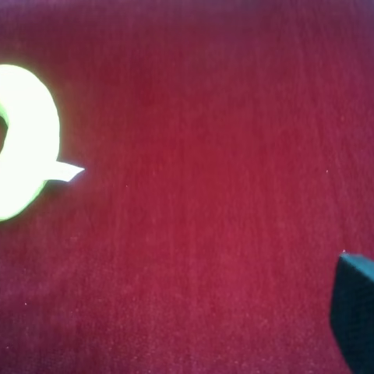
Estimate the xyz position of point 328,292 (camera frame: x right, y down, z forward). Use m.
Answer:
(0.113, 0.084, 0.382)

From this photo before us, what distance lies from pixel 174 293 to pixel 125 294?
0.130 ft

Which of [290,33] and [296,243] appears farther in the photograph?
[290,33]

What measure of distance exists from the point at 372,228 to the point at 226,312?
15.0 centimetres

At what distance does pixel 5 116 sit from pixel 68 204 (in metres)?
0.107

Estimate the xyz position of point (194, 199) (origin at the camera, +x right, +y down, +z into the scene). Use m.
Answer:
(0.007, 0.011, 0.430)

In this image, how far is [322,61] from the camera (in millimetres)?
537

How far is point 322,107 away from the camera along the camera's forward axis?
1.629ft

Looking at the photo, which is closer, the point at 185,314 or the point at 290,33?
the point at 185,314

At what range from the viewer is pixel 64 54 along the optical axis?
1.765ft

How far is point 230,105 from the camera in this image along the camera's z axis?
0.496m

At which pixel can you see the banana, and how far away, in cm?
[16,148], 41.2 cm

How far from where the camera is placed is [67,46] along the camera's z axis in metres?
0.545

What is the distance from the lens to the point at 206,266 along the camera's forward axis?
1.289 feet

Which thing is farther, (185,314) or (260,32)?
(260,32)

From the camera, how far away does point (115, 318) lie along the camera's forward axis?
36.7 centimetres

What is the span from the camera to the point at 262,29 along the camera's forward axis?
56.7 centimetres

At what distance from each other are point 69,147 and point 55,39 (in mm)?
165
